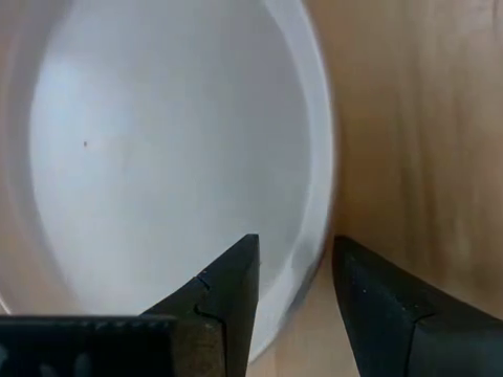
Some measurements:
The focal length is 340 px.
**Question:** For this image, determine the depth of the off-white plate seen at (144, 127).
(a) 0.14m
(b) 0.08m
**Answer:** (a)

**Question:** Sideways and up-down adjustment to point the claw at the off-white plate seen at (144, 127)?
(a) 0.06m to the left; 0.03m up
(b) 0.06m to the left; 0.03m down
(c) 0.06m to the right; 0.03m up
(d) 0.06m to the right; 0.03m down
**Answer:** (a)

